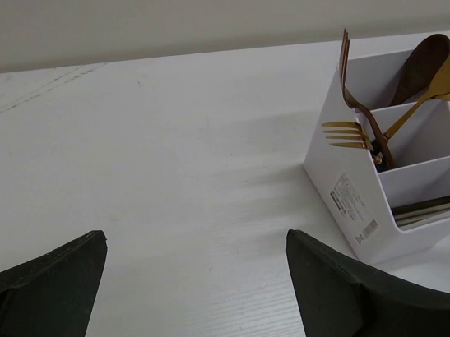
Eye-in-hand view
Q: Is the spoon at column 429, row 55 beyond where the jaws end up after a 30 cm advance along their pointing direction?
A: nope
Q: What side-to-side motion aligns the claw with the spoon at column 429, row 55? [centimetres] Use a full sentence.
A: Seen from the wrist camera, the spoon at column 429, row 55 is offset from the fingertips by 20.6 cm to the right.
